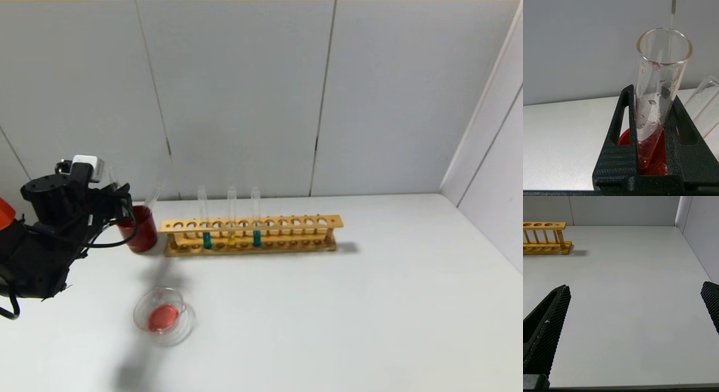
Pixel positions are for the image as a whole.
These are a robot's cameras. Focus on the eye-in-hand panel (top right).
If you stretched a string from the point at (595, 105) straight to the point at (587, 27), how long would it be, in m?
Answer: Best guess: 0.152 m.
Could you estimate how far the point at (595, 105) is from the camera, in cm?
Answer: 36.0 cm from the camera.
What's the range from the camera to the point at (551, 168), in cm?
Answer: Close to 28.4 cm.
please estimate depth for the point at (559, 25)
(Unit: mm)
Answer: 264 mm, roughly.
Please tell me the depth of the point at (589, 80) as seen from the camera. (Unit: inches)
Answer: Somewhere near 13.5 in.
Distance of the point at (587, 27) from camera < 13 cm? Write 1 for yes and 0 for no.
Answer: 0
